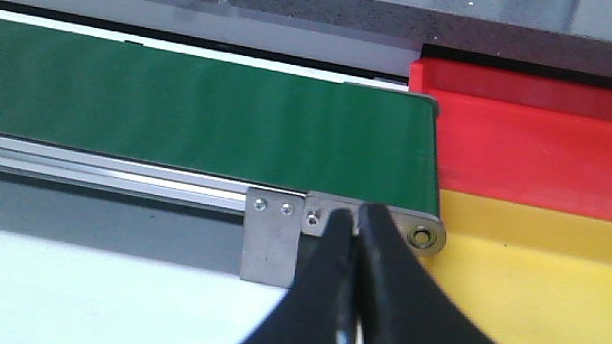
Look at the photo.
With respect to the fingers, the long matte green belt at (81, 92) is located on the left.
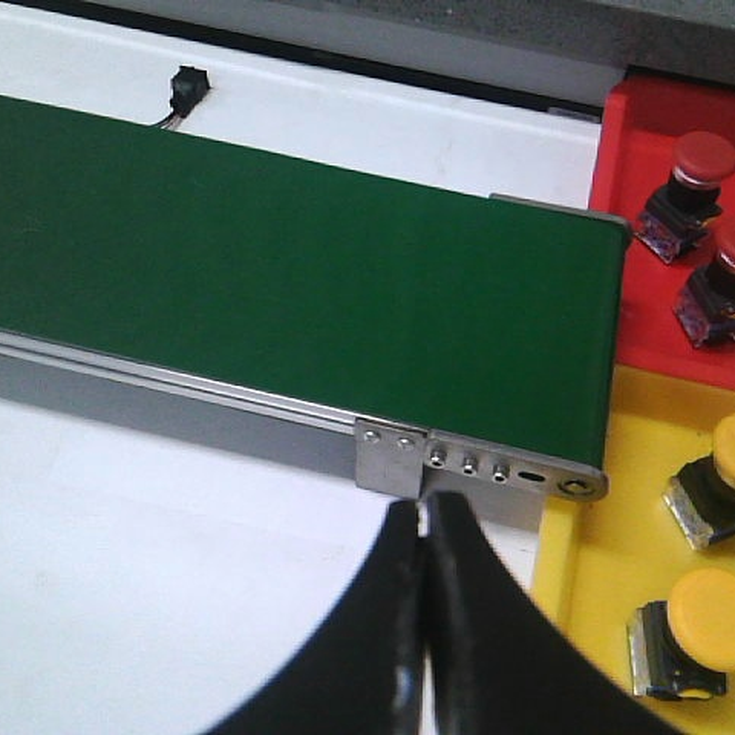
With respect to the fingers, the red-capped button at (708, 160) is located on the right.
